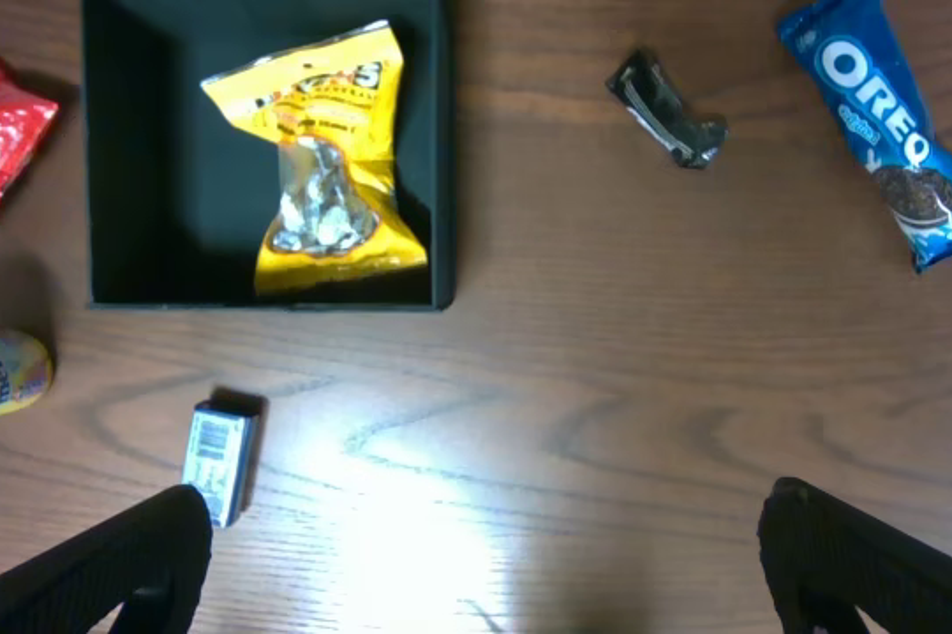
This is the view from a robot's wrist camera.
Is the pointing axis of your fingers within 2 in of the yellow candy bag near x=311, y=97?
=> No
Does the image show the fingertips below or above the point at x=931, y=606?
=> Above
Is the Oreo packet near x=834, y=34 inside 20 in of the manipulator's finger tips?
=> Yes
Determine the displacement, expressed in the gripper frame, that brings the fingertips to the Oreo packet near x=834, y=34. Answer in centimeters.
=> 20.7 cm to the right / 8.3 cm up / 30.3 cm forward
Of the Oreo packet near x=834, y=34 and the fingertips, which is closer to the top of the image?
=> The Oreo packet near x=834, y=34
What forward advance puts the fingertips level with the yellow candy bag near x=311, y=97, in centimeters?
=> 28.1 cm
